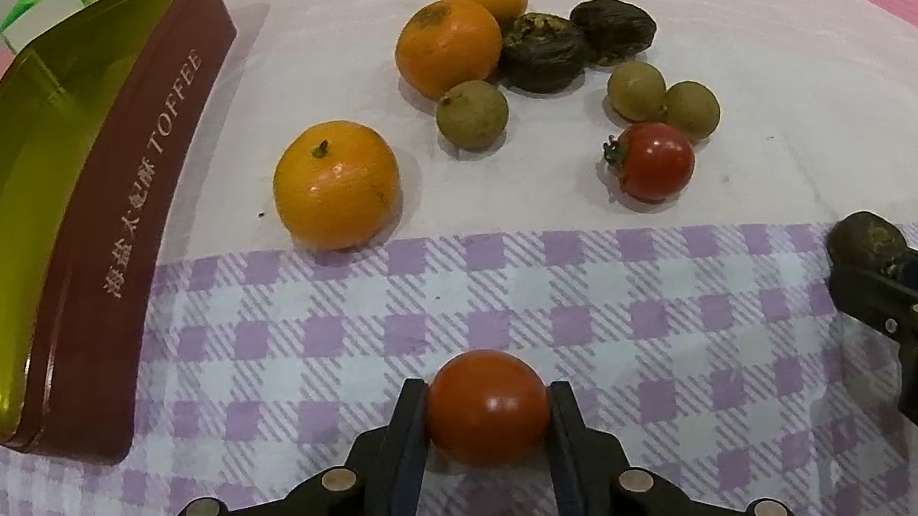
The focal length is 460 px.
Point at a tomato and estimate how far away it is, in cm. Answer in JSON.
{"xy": [487, 418], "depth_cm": 10.1}
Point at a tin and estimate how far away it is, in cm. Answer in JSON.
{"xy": [132, 232], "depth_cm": 13.2}
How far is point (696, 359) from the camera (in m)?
0.14
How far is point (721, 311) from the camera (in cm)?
14.1
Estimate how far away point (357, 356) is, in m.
0.13
